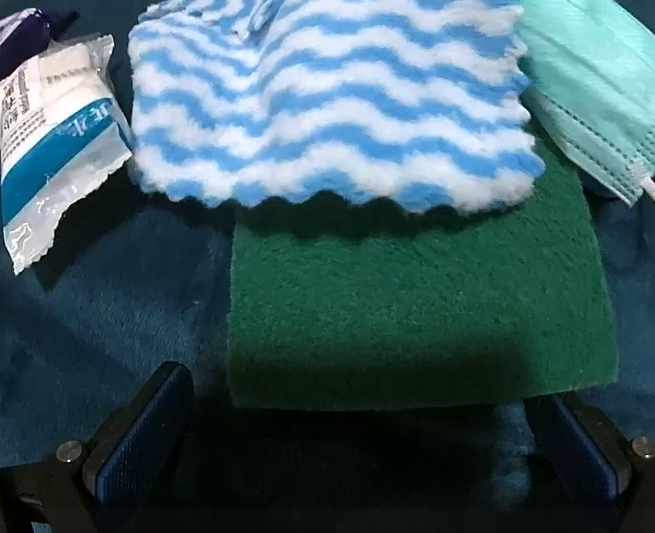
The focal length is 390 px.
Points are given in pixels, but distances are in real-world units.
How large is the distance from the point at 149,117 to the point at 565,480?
0.459 feet

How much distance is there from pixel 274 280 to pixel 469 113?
0.192 feet

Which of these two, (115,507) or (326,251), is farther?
(326,251)

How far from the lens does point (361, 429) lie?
9.1 cm

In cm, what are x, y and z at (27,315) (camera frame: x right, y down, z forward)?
(-9.9, 1.7, 9.9)

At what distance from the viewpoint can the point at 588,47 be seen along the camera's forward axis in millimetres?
72

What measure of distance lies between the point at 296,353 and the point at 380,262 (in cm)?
2.8

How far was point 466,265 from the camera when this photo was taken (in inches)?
3.39

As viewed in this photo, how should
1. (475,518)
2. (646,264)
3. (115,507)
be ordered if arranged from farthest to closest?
(646,264), (475,518), (115,507)

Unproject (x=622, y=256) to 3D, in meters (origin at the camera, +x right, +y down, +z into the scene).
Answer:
(0.109, -0.003, 0.114)

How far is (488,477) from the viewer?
0.085m

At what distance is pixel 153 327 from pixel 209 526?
0.056 meters

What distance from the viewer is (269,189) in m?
0.087

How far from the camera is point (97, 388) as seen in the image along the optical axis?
0.092 m

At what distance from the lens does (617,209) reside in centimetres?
12.2

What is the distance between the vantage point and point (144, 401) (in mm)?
82

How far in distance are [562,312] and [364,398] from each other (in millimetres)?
51

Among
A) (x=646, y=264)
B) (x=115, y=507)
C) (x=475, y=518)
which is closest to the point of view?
(x=115, y=507)

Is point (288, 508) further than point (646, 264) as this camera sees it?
No

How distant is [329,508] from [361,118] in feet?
0.301

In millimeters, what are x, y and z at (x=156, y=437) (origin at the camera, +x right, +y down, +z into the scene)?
(-41, 41, 80)

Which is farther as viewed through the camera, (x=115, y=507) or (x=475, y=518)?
(x=475, y=518)

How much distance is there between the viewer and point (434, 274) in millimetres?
86
